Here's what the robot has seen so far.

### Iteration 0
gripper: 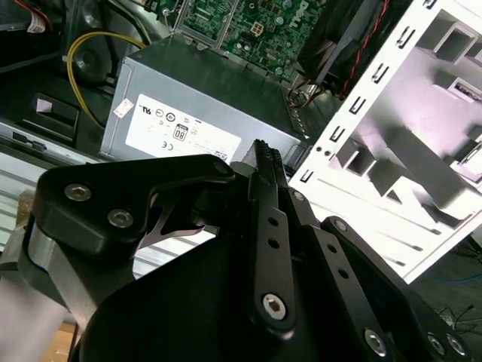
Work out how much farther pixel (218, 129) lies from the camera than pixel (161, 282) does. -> 0.150 m behind.

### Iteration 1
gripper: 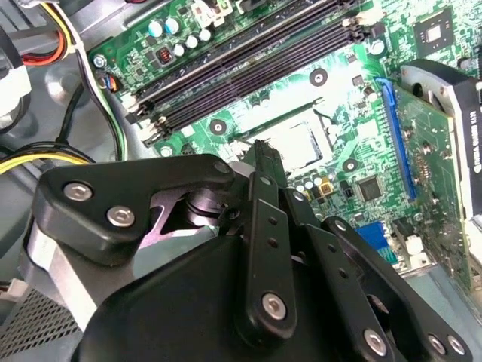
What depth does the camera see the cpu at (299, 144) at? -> Close to 0.216 m.
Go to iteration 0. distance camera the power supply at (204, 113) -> That's 0.211 m.
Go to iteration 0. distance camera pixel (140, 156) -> Depth: 0.230 m.
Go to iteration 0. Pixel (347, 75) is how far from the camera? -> Approximately 0.192 m.
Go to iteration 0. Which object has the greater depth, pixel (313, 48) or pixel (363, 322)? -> Probably pixel (313, 48).
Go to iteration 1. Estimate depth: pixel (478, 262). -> Estimated at 0.217 m.
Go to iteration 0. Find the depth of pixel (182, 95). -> Maybe 0.204 m.
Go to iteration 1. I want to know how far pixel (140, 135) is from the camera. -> About 0.196 m from the camera.
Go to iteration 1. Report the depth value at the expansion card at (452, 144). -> Estimated at 0.141 m.
